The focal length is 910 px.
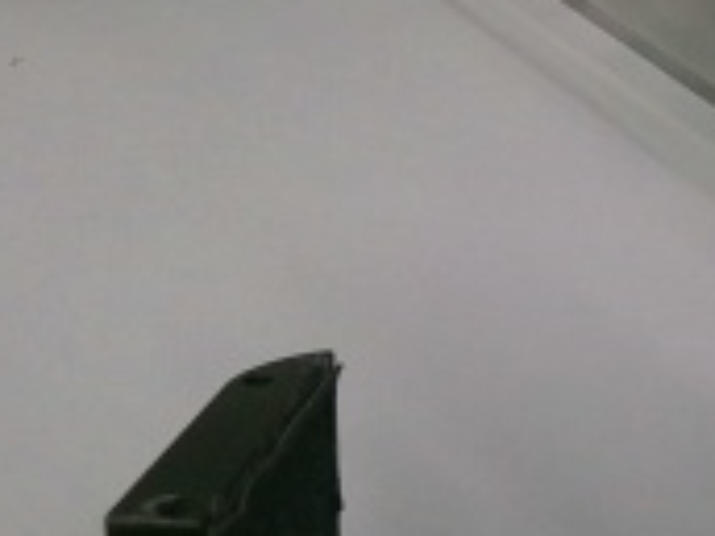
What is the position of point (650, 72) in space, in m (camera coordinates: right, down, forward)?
(0.075, -0.051, 0.228)

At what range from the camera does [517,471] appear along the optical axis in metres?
0.149

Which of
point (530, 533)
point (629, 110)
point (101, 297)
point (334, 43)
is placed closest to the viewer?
point (530, 533)

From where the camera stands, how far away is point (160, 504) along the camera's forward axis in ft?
0.232

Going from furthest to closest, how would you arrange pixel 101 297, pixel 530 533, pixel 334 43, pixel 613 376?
pixel 334 43, pixel 101 297, pixel 613 376, pixel 530 533

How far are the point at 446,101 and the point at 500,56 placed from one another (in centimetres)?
2.5

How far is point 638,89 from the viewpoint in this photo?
22.2 centimetres

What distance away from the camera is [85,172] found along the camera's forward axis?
21.2 cm

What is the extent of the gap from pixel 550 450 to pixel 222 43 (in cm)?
14.5

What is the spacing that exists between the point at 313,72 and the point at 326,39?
15 mm

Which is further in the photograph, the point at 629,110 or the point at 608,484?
the point at 629,110

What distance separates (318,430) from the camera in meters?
0.088

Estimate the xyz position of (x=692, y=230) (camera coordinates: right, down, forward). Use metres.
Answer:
(0.072, -0.008, 0.186)

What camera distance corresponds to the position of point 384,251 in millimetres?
189

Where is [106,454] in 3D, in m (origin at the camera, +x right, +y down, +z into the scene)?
(-0.041, 0.032, 0.159)

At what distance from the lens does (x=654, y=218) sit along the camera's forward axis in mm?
190

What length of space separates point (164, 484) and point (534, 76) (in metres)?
0.179

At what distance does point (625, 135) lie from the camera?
0.211m

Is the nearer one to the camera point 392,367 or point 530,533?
point 530,533

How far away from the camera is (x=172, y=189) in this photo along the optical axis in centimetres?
20.7

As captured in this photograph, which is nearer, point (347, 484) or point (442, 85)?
point (347, 484)

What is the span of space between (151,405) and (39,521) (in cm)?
2.6

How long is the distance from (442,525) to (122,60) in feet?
0.501
